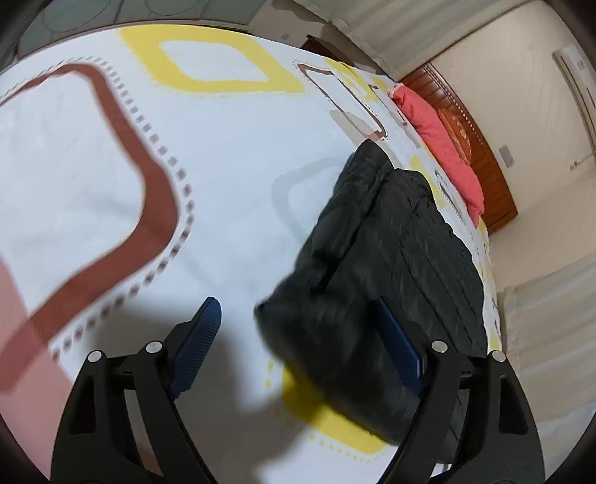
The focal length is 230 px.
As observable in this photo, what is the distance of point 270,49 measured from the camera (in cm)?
31.8

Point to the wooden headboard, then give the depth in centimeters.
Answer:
(481,156), 117.9 centimeters

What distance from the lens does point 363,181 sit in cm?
19.7

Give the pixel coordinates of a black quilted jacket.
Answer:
(410, 242)

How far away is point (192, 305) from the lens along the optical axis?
0.110 metres

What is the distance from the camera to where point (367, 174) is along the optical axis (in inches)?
8.16

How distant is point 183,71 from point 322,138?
0.602 ft

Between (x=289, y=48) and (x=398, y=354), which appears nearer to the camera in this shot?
(x=398, y=354)

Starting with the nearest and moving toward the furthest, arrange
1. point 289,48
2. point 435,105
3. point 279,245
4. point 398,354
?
point 398,354 < point 279,245 < point 289,48 < point 435,105

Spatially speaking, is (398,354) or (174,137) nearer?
(398,354)

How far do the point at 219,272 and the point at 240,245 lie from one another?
0.077 ft

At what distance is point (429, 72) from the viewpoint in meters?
1.059

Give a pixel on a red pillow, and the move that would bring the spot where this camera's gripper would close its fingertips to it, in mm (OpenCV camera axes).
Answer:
[443,149], offset (770, -524, 829)

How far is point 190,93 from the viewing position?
0.162 meters

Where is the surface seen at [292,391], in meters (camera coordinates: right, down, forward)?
(-0.003, 0.094, 0.123)

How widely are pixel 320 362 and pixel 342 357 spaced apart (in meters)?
0.013

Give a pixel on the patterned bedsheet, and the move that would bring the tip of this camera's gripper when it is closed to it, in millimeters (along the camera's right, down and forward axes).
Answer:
(224, 149), offset (-57, -107, 32)

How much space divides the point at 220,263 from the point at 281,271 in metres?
0.042

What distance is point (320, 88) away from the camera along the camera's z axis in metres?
0.355

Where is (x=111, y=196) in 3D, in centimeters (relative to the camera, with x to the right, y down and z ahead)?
(-10.7, -2.6, 9.8)

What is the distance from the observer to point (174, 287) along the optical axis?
0.107 metres
